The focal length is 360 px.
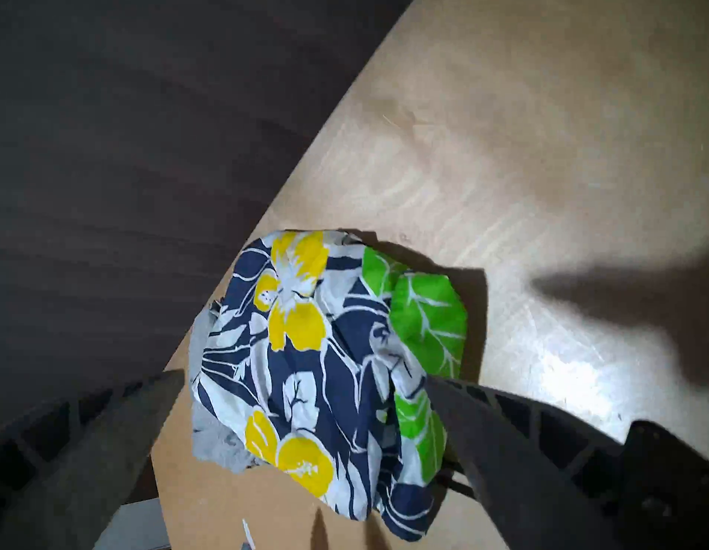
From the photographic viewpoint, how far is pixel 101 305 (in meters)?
0.509

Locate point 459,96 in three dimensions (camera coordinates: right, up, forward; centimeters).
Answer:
(9.4, 15.5, 31.3)

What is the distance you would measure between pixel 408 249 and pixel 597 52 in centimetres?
21.2

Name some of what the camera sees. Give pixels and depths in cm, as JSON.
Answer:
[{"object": "shorts", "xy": [312, 373], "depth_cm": 32.4}]

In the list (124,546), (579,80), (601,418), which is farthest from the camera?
(124,546)

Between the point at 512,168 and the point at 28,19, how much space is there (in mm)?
425

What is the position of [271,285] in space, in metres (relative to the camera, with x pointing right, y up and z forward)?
(-0.089, -0.011, 0.387)

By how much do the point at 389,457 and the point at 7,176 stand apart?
0.473 meters

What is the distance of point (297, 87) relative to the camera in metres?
0.402

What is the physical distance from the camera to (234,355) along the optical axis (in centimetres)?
42.4

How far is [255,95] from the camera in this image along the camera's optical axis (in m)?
0.384

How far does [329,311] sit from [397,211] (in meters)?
0.117

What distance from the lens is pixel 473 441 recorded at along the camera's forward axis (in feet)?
0.295

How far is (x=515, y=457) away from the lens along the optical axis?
2.94 inches

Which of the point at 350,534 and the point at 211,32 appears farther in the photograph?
the point at 350,534

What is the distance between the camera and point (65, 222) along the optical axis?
377mm

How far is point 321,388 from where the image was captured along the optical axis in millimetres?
320

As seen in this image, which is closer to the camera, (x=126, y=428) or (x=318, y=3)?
(x=126, y=428)
